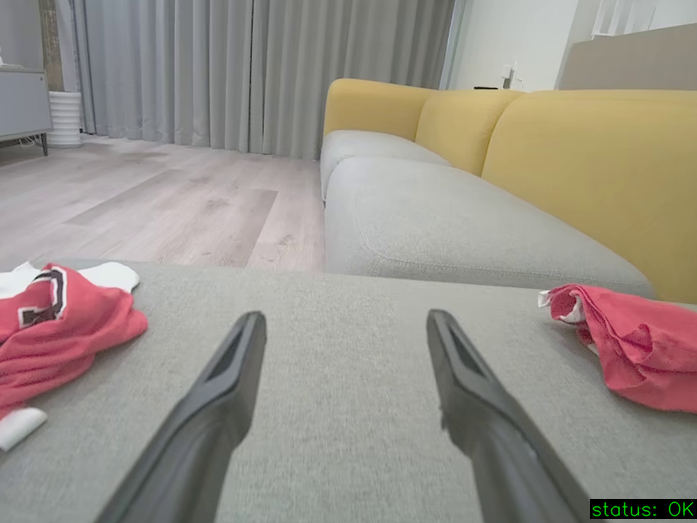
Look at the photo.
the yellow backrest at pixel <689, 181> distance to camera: 75 cm.
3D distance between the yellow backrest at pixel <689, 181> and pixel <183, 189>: 210 cm.
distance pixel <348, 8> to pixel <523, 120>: 249 cm.
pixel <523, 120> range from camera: 143 cm.
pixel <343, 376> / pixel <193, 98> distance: 370 cm.
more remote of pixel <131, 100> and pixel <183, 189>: Pixel <131, 100>.
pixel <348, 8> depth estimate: 332 cm.
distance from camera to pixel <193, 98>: 345 cm.
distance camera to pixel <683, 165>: 77 cm.
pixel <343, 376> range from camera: 28 cm.
